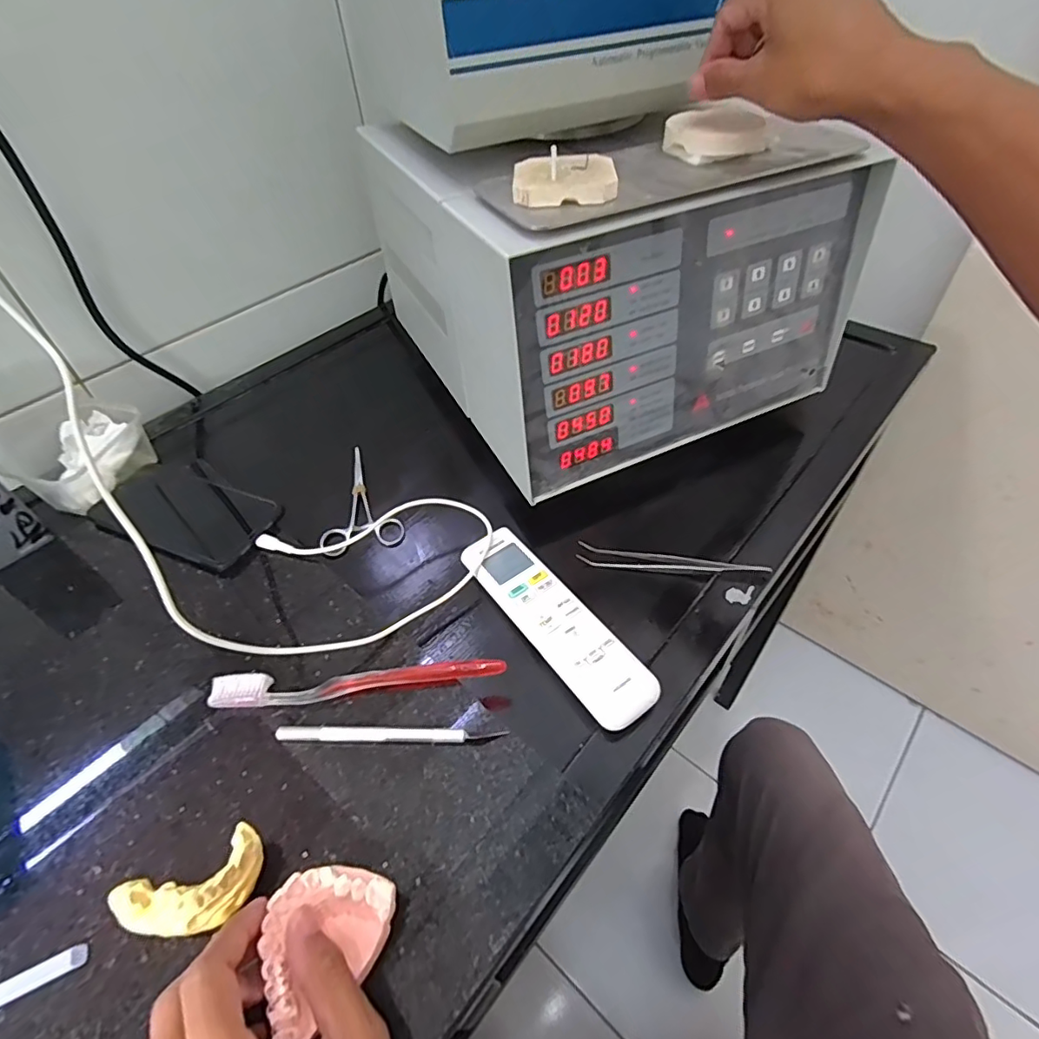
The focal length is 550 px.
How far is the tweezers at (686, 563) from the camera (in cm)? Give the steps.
Edge pixels: (578, 547), (771, 573)
Physical size parallel to the image plane ~ 15.3 cm
Size in the image = sqrt((771 - 578)**2 + (573 - 547)**2) = 195 px
Distance = focal length * physical size / size in the image = 550 * 15.3 / 195 = 43.2 cm
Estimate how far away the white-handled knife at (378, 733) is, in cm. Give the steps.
Edge pixels: (275, 735), (504, 735)
Physical size parallel to the image plane ~ 14.1 cm
Size in the image = 504 - 275 = 229 px
Distance = focal length * physical size / size in the image = 550 * 14.1 / 229 = 33.9 cm
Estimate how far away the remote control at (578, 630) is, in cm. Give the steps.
Edge pixels: (486, 552), (644, 713)
Physical size parallel to the image plane ~ 16.2 cm
Size in the image = sqrt((644 - 486)**2 + (713 - 552)**2) = 226 px
Distance = focal length * physical size / size in the image = 550 * 16.2 / 226 = 39.4 cm
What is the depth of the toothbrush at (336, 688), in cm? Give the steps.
Edge pixels: (209, 690), (502, 673)
Physical size parallel to the image plane ~ 19.2 cm
Size in the image = sqrt((502 - 209)**2 + (690 - 673)**2) = 293 px
Distance = focal length * physical size / size in the image = 550 * 19.2 / 293 = 36.0 cm
